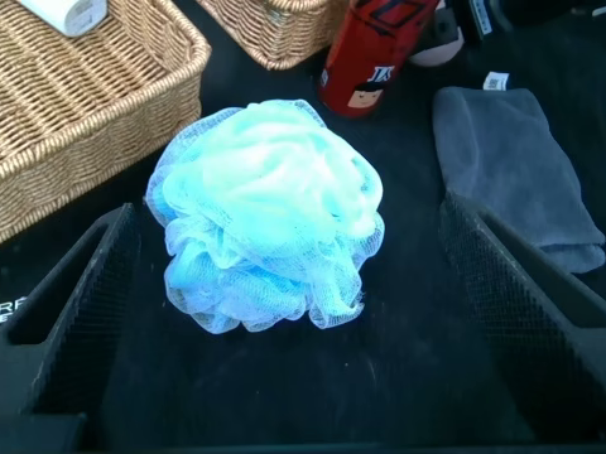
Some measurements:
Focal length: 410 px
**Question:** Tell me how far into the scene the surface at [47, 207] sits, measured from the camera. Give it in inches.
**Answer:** 10.1 inches

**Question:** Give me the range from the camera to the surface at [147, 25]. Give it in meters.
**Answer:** 0.310 meters

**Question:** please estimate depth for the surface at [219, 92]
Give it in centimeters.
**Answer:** 34.5 centimeters

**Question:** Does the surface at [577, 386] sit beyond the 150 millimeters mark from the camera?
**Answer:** no

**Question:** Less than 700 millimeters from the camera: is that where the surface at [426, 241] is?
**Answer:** yes

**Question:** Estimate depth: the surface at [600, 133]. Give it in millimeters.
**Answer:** 444 millimeters

